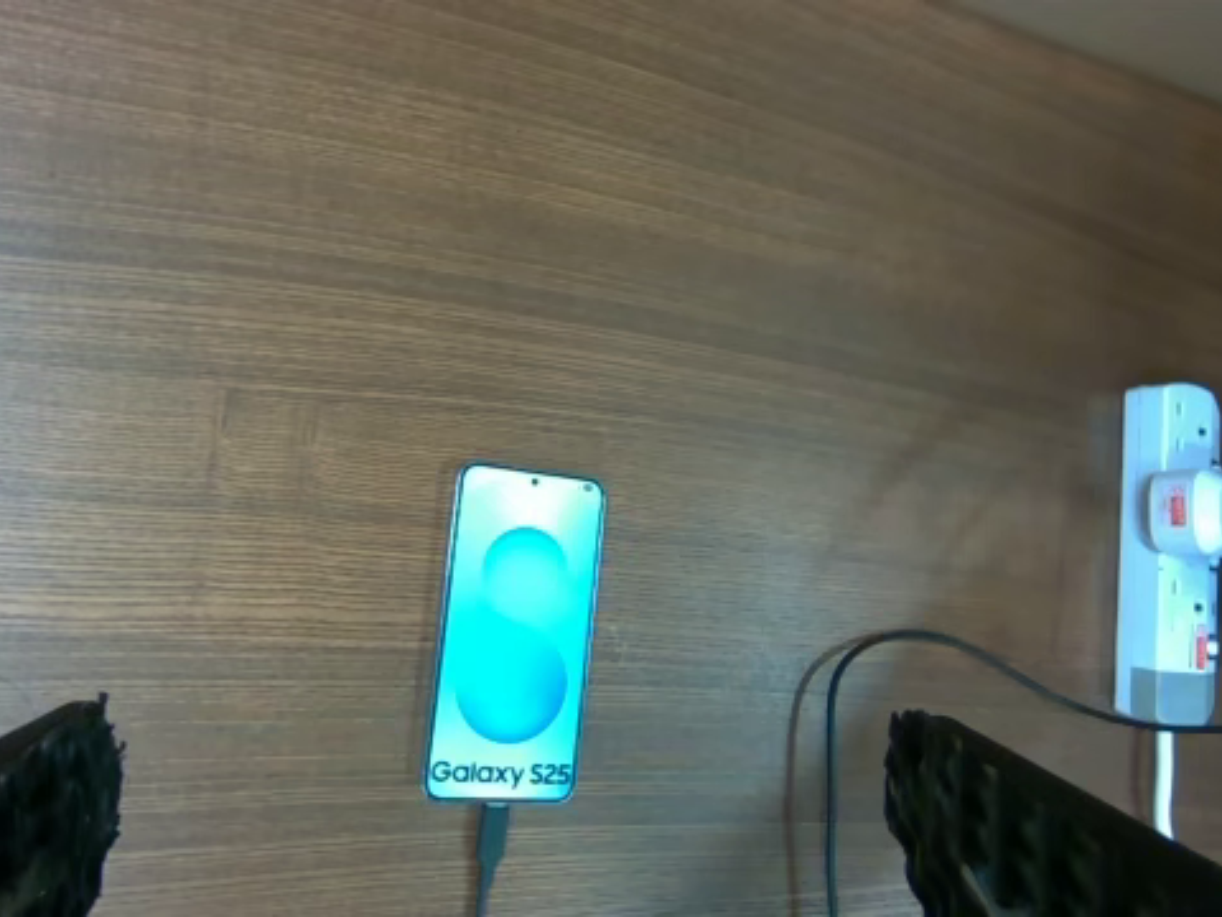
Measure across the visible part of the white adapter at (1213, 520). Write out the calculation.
Real size ≈ 5.4 cm
Edge pixels: (1213, 467), (1213, 561)
Size in pixels = 561 - 467 = 94 px
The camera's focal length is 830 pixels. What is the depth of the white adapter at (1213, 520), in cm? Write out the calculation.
Distance = focal length · real size / size in pixels = 830 · 5.4 / 94 = 47.7 cm
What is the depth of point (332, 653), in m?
0.35
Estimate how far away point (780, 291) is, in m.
0.44
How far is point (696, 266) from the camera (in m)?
0.42
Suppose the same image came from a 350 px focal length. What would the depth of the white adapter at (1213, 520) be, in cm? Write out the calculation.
Distance = focal length · real size / size in pixels = 350 · 5.4 / 94 = 20.1 cm
